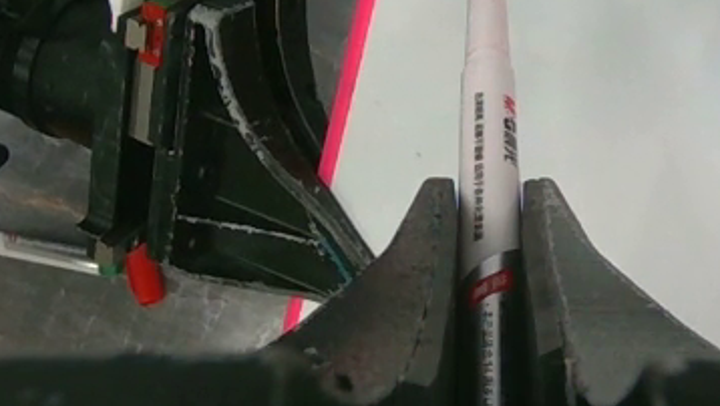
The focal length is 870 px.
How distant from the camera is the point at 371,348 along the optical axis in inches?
3.22

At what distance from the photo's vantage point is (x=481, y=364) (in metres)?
0.107

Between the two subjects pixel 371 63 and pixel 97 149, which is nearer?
pixel 371 63

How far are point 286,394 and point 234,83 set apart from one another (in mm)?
237

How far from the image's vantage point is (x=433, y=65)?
24.9 cm

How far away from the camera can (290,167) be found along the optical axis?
0.291 metres

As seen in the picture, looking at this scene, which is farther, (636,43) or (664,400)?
(636,43)

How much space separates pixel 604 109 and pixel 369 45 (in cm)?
7.3

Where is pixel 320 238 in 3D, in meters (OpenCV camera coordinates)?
(-0.012, 0.011, 0.300)

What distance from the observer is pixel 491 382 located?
0.344ft

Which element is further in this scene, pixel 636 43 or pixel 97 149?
pixel 97 149

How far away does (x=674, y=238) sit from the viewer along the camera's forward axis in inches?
9.39

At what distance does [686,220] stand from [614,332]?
0.166 meters

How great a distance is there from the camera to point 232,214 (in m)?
0.301

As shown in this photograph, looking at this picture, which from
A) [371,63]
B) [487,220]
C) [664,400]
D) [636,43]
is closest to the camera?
[664,400]

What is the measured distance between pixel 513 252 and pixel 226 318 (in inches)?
12.26

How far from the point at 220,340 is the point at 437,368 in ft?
1.135

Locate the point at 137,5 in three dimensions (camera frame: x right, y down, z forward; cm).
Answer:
(-6.5, -5.9, 26.7)

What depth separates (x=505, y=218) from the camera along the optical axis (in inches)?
4.85

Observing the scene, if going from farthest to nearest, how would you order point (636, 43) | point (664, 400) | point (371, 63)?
point (371, 63) → point (636, 43) → point (664, 400)

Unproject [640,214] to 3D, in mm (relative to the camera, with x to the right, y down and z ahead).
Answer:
(80, 4, 240)

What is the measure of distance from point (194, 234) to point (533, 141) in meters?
0.123

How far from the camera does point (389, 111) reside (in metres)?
0.266
